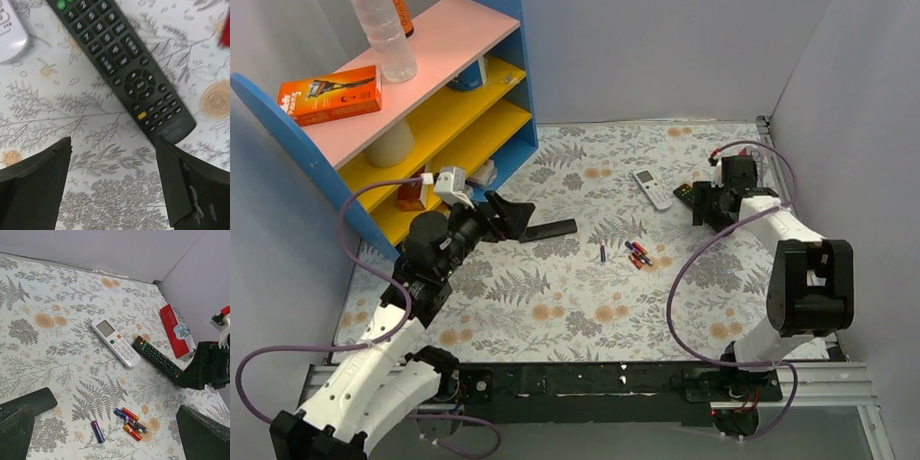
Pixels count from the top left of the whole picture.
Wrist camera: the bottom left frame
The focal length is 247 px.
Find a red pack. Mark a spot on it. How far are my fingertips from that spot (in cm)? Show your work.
Where the fingertips would meet: at (105, 411), depth ≈ 14.9 cm
Red pack: at (176, 338), depth ≈ 74.1 cm
Forward = object depth − fingertip depth = 74.1 − 14.9 = 59.2 cm
Right of the fingertips ≈ 20.6 cm
Down from the fingertips ≈ -14.7 cm
Straight-line distance = √(forward² + right² + down²) = √(59.2² + 20.6² + (-14.7)²) = 64.4 cm
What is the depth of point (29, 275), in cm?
56.1
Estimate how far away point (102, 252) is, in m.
0.697
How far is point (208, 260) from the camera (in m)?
0.790
